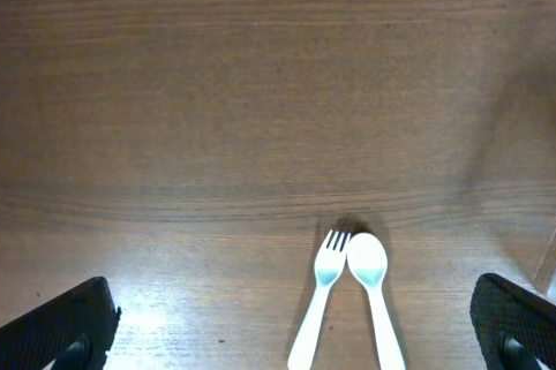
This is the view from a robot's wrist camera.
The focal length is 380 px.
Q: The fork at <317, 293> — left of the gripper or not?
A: no
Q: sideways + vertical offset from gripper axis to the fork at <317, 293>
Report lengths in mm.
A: 18 millimetres to the right, 181 millimetres down
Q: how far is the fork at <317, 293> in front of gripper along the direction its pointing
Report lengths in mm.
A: roughly 180 millimetres
